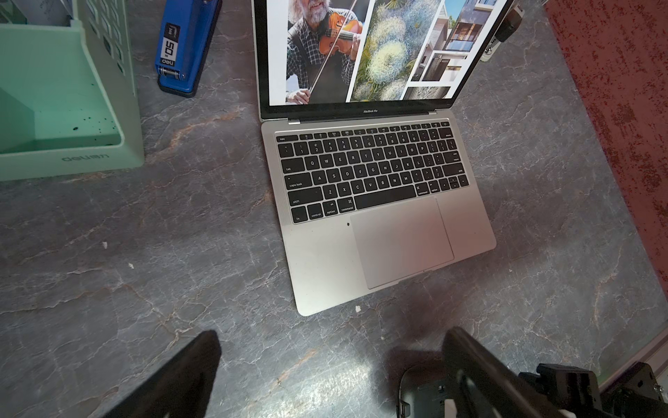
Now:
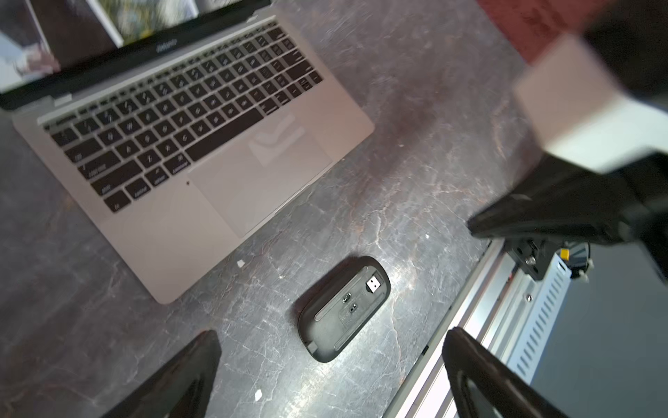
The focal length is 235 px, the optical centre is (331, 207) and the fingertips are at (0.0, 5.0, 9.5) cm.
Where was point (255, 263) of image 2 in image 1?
[368, 315]
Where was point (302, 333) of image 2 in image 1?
[400, 395]
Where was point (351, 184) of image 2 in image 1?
[460, 285]
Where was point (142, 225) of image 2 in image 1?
[308, 243]
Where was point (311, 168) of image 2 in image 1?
[436, 256]
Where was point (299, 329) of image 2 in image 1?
[387, 392]
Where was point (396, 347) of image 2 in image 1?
out of view
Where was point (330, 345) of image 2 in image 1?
out of view
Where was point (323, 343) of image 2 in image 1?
out of view
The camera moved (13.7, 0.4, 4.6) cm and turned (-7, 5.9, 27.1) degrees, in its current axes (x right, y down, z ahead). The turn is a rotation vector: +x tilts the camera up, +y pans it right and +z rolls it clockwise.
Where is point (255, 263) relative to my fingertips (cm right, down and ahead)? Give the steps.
Match in image 1: (368, 315)
Lens distortion: small
With the camera's turn undone = (368, 315) rotated by (7, -5.9, -27.1) degrees = (379, 260)
Disparity in x = 379 - 255 = 124 px
Pixels from centre = 379 - 331 = 48 px
Depth = (focal length * move right - pixels from centre * move ahead) / disparity = (235 * 13.7 - 48 * 4.6) / 124 = (3219.5 - 220.8) / 124 = 2998.7 / 124 = 24.2 cm
Right of the camera: about -7.8 cm
Down from the camera: about 5.4 cm
From the fingertips = (right, down, depth) - fingertips = (-7.8, 5.4, 24.2) - (0.0, 5.0, 9.5) = (-7.8, 0.4, 14.7) cm
If I closed now, would that point be between the fingertips? no
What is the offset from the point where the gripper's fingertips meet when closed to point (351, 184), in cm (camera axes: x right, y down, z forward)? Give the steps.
Match in image 1: (460, 285)
Lens distortion: small
With the camera's turn undone = (460, 285) rotated by (7, -5.9, -27.1) degrees = (442, 195)
Disparity in x = 442 - 351 = 91 px
Pixels from centre = 442 - 331 = 111 px
Depth = (focal length * move right - pixels from centre * move ahead) / disparity = (235 * 13.7 - 111 * 4.6) / 91 = (3219.5 - 510.6) / 91 = 2708.9 / 91 = 29.8 cm
Right of the camera: about 2.6 cm
Down from the camera: about -2.7 cm
From the fingertips = (right, down, depth) - fingertips = (2.6, -2.7, 29.8) - (0.0, 5.0, 9.5) = (2.6, -7.7, 20.3) cm
If I closed now, would that point be between the fingertips? no
